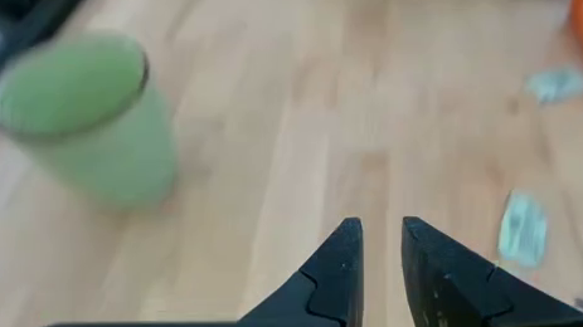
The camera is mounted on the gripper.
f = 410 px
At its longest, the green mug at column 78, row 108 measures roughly 112 mm.
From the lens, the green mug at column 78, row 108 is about 276 mm away.
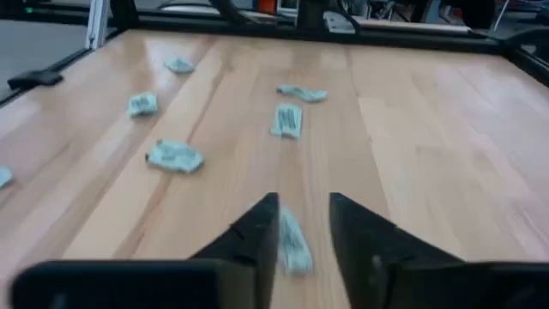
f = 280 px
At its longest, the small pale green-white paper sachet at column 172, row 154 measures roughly 52 mm.
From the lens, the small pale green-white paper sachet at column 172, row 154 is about 257 mm away.
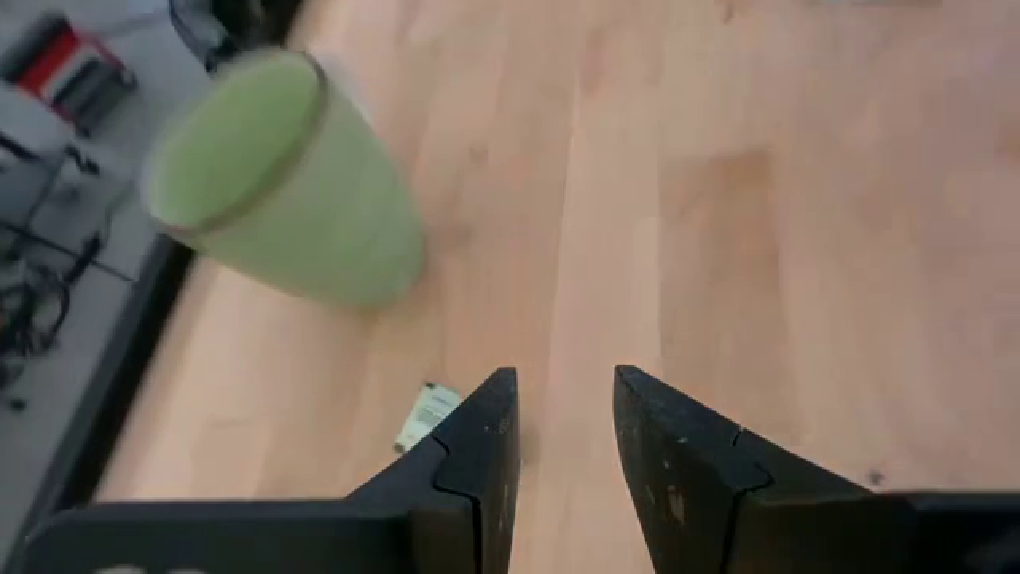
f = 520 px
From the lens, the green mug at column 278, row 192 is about 174 mm away.
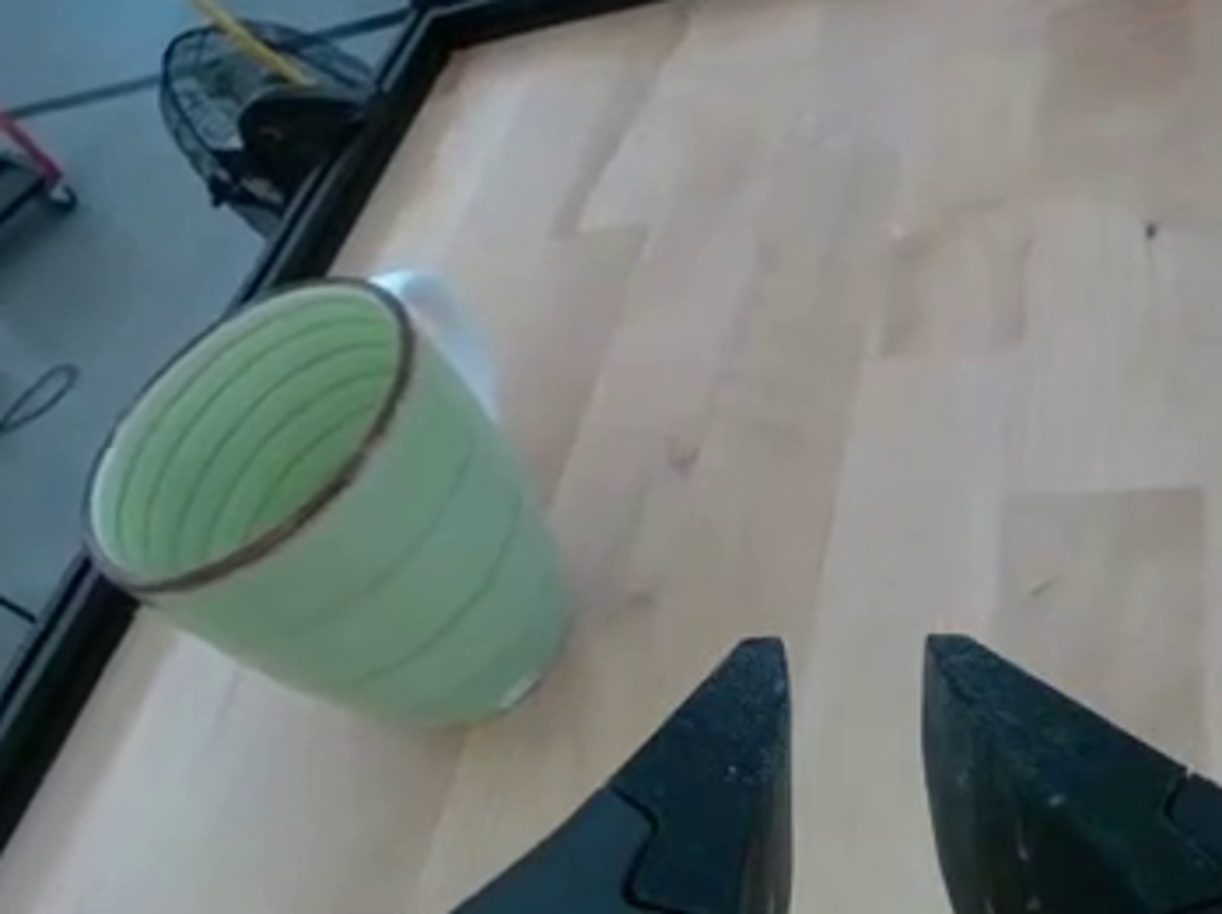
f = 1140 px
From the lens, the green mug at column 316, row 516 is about 227 mm away.
